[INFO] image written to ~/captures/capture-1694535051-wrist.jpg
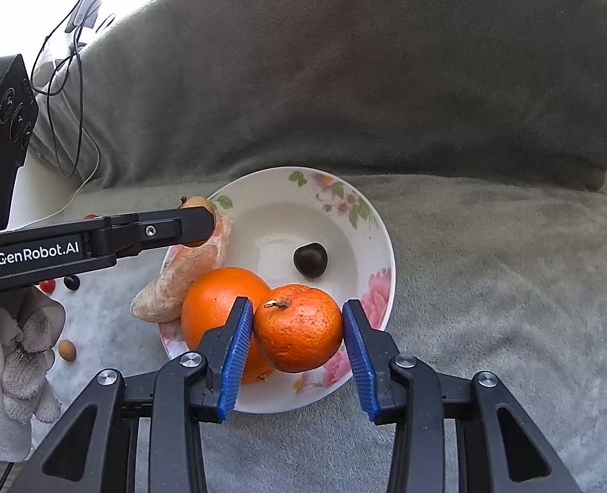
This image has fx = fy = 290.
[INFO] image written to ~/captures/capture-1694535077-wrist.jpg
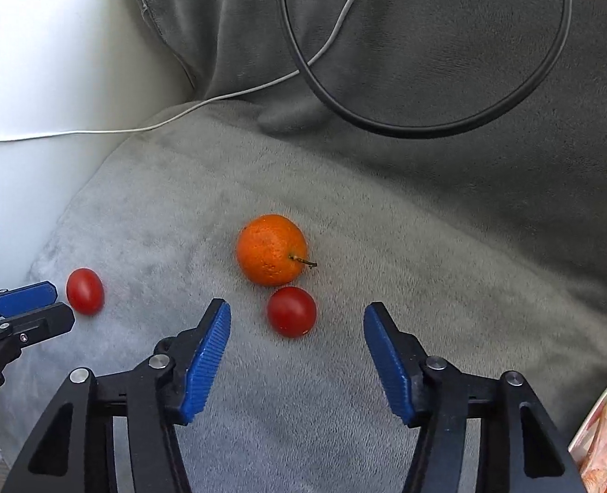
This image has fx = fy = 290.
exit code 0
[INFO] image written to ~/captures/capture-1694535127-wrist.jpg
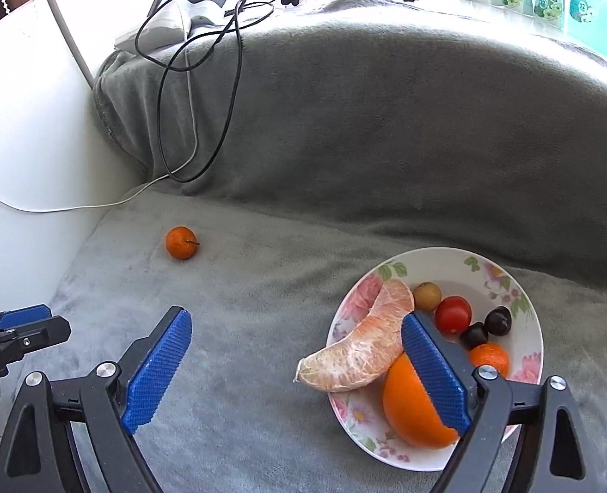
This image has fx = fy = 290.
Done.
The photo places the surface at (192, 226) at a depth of 33.3 centimetres.
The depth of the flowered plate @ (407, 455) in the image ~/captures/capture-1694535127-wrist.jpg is 14.6 centimetres.
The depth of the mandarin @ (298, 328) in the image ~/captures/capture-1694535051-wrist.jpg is 10.6 centimetres.
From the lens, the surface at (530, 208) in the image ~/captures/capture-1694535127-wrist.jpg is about 19.1 centimetres away.
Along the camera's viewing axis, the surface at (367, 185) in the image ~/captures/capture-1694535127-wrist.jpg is 27.1 centimetres out.
